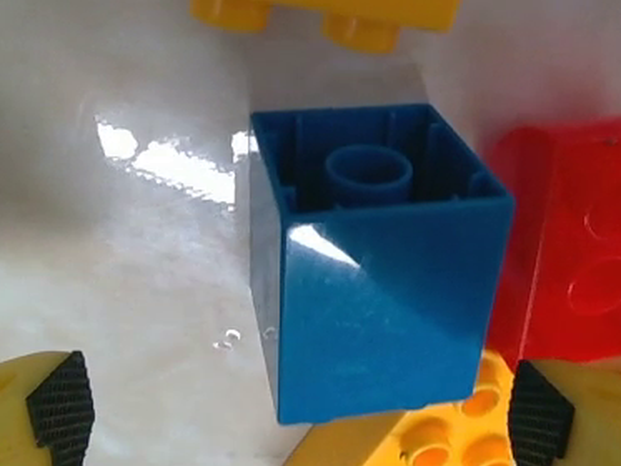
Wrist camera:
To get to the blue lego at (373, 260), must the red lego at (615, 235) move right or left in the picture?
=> left
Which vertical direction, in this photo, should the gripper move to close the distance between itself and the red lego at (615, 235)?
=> up
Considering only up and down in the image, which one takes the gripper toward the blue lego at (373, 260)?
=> up
